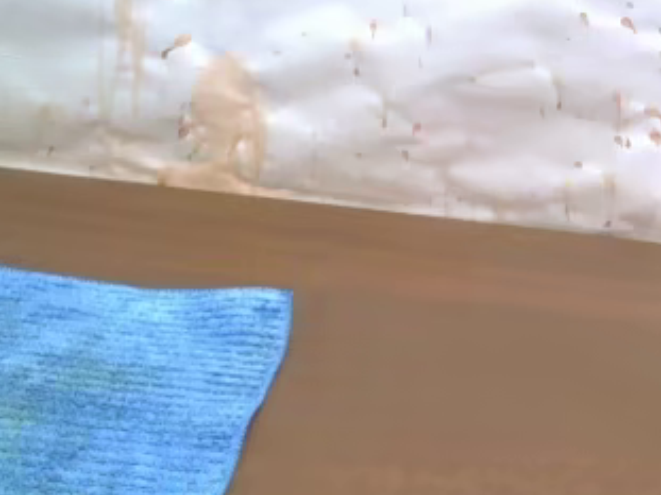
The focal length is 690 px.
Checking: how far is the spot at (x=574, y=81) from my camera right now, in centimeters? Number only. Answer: 56.1
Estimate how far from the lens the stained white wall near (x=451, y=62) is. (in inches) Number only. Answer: 22.2
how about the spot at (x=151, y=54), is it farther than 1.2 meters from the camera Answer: Nope.
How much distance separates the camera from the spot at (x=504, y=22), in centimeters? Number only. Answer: 54.8
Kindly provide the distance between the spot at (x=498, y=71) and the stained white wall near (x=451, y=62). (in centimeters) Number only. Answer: 3.9
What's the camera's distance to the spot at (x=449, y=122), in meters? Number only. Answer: 0.583
